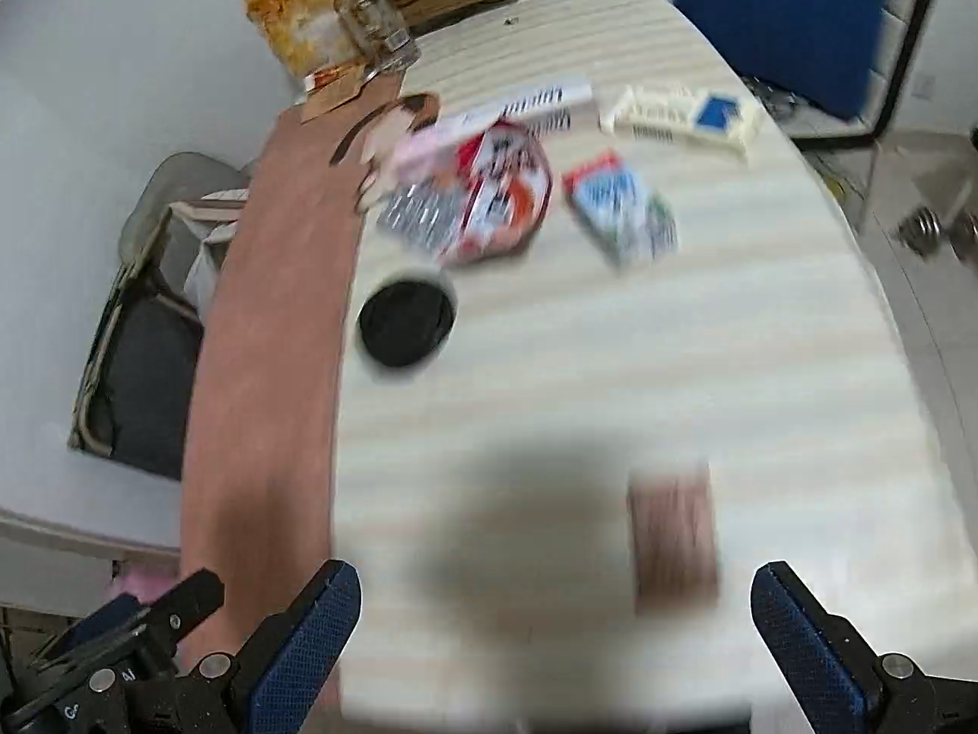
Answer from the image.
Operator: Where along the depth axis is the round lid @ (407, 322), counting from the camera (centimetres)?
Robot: 36.5 centimetres.
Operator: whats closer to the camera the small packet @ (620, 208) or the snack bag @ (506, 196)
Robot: The small packet.
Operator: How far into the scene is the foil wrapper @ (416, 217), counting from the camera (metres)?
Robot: 0.405 metres.
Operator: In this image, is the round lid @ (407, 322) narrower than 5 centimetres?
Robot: No.
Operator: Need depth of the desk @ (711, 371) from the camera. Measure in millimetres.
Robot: 288 millimetres.
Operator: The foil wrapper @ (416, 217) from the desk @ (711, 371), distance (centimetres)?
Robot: 31.0 centimetres.
